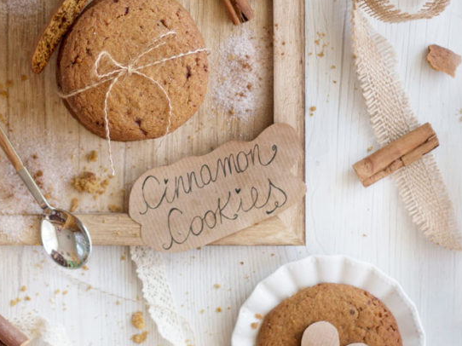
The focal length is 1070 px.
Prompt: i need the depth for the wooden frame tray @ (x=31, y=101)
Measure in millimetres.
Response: about 646 mm

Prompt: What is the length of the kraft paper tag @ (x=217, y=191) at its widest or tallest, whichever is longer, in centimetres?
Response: about 10.5 cm

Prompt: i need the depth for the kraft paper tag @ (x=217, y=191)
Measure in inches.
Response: about 25.2 in

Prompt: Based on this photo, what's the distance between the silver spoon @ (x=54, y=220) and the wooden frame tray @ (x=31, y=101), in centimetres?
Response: about 7.2 cm

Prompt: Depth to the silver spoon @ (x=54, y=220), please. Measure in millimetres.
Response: about 643 mm

